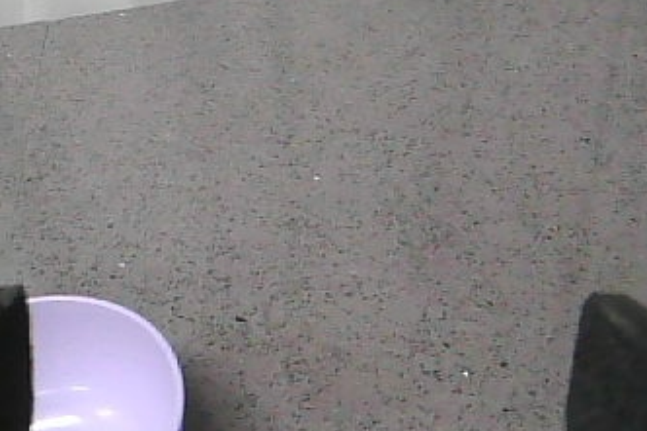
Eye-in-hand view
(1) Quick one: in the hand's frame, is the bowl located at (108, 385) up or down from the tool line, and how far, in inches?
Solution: 7.1in down
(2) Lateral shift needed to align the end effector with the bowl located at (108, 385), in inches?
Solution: 3.3in left
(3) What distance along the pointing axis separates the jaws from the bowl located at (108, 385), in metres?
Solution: 0.243m
